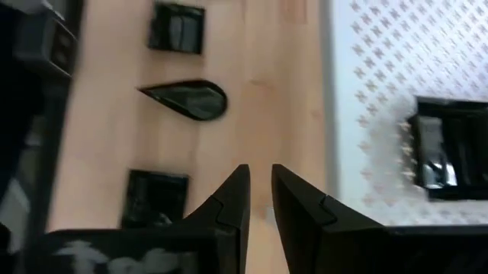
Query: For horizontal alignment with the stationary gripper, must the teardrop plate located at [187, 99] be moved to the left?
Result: no
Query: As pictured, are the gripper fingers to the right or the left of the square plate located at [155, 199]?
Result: right
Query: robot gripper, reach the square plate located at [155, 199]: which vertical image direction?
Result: down
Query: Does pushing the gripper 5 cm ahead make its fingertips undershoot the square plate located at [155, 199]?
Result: yes
